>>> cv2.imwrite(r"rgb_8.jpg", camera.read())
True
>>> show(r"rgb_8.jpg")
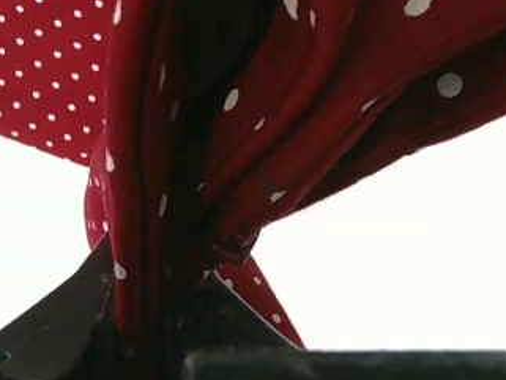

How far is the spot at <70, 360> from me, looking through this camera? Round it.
7 cm.

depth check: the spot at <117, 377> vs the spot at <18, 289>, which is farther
The spot at <18, 289>.

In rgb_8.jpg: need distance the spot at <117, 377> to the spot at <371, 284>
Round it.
21 cm.

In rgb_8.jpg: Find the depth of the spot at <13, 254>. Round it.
37 cm.

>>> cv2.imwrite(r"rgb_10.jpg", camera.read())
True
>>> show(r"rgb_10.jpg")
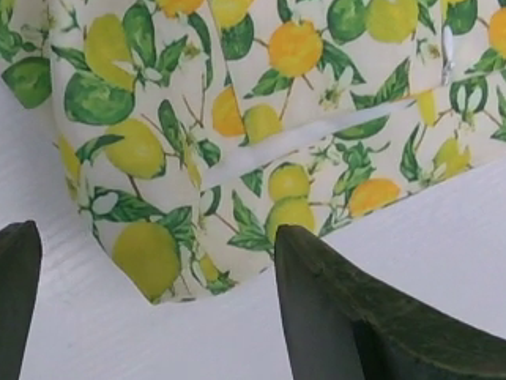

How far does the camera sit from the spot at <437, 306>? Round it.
30 cm.

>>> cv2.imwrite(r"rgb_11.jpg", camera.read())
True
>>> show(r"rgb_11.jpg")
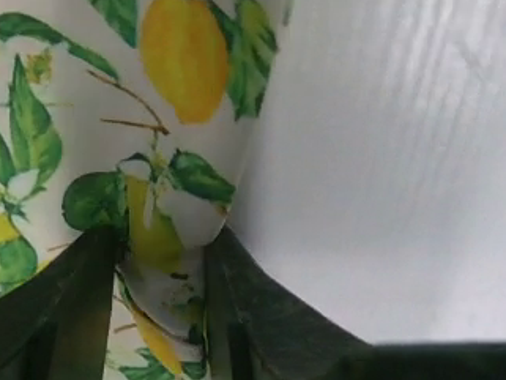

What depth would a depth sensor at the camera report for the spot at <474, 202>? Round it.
13 cm.

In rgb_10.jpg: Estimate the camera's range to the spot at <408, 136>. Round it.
27 cm.

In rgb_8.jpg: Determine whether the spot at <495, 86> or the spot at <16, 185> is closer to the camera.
The spot at <495, 86>.

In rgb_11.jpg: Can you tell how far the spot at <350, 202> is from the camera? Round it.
13 cm.

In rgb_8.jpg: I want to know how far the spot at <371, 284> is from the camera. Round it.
30 cm.

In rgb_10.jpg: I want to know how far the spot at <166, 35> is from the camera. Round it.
20 cm.

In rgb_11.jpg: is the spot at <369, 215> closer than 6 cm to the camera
Nope.

